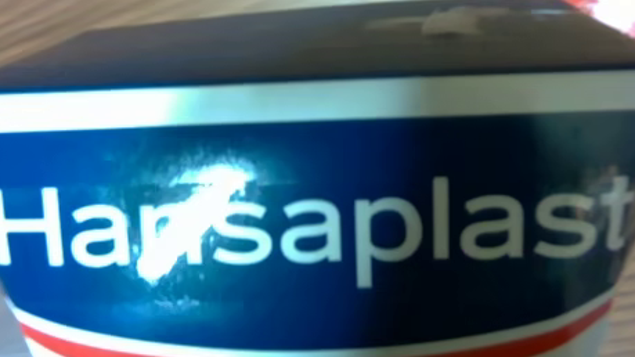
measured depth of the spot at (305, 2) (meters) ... 0.262
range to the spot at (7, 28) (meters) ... 0.307
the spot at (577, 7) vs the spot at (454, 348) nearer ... spot at (454, 348)
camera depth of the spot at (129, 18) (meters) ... 0.287
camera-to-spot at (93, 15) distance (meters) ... 0.292
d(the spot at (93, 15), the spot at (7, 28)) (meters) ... 0.067
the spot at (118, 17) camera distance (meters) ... 0.288
